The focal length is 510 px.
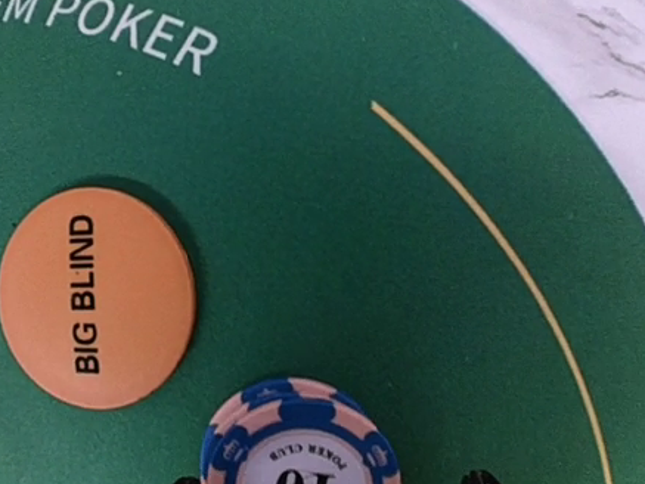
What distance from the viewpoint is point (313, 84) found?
0.358 feet

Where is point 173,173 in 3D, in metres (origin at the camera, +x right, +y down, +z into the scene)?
(-0.033, -0.015, 0.107)

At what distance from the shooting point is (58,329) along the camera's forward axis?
104 millimetres

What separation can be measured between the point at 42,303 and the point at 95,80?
0.05m

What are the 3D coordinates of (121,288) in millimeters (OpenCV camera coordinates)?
(-43, 10, 103)

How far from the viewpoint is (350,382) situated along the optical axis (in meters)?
0.11

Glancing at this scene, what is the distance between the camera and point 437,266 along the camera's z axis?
0.11 meters

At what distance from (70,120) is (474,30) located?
98 millimetres

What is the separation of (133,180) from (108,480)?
0.230 ft

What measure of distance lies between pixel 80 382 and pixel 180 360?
0.083 ft

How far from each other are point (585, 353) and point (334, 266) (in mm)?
64

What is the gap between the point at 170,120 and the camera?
10.8 centimetres

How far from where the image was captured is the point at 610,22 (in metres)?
0.12

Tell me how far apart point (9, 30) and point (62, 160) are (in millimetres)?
42

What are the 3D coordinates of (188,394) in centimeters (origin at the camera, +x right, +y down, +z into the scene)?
(-2.9, 3.3, 10.5)

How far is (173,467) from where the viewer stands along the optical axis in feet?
0.34

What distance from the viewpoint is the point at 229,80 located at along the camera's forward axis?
0.357ft

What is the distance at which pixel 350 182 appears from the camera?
0.355 ft
